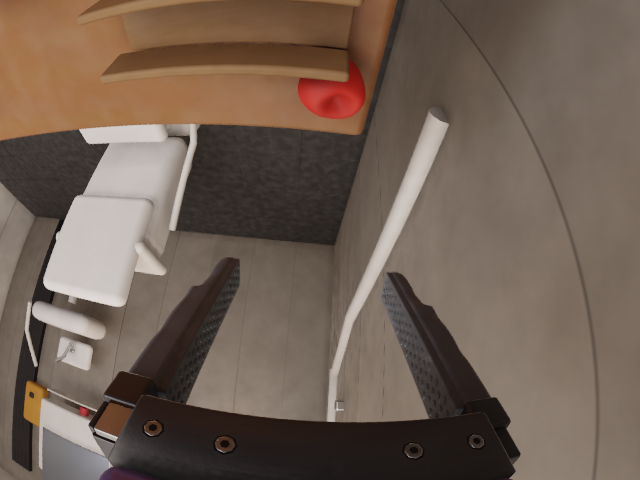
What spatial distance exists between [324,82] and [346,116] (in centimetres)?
3.5

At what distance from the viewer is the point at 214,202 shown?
1.78 metres

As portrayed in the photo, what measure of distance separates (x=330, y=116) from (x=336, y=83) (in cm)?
3.1

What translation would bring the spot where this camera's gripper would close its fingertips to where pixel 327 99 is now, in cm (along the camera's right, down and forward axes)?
(1.0, -11.8, 2.5)

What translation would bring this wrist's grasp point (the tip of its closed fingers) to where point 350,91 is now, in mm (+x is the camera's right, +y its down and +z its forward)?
(25, -122, 21)

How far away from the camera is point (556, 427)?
0.17 meters

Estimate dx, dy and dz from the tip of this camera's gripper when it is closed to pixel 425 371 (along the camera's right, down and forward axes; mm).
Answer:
(42, 25, -70)

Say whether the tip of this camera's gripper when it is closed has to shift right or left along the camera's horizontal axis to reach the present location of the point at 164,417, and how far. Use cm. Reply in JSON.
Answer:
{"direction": "left", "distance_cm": 2.7}

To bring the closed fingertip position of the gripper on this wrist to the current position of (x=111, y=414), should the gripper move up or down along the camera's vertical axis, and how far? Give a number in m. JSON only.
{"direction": "down", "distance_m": 0.020}

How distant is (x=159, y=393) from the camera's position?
0.220ft

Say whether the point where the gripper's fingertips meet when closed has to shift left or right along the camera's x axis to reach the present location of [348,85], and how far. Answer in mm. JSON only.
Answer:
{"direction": "right", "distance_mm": 24}

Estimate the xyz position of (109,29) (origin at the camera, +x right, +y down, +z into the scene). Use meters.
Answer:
(-0.177, -0.177, 0.166)

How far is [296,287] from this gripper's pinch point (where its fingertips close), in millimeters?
1909

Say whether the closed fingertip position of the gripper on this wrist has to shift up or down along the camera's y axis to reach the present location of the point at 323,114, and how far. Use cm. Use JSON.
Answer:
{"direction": "up", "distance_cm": 11.2}

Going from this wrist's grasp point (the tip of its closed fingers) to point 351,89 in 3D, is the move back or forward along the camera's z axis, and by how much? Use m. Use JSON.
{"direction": "forward", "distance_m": 0.020}

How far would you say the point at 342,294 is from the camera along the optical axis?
61.77 inches

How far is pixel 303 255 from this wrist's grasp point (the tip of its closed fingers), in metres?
2.00

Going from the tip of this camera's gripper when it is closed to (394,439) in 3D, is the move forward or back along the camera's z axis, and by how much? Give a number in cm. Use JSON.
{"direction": "back", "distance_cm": 11.5}

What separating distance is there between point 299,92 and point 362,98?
0.04 meters

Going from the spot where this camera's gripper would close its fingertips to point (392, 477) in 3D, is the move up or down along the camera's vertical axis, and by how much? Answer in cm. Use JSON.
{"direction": "down", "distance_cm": 2.2}
